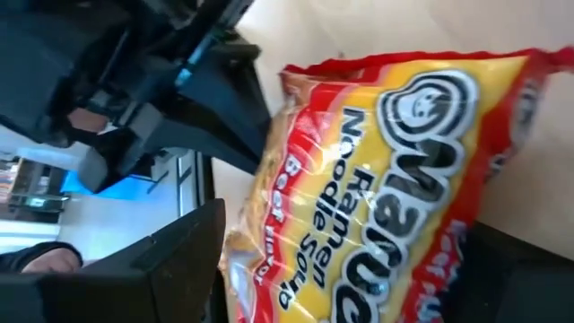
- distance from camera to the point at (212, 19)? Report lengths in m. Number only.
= 0.131
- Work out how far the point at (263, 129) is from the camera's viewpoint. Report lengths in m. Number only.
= 0.151
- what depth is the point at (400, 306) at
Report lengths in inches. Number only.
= 2.9
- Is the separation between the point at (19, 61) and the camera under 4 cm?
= nope
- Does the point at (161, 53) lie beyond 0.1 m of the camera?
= yep
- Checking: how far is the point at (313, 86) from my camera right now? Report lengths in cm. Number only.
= 10.3
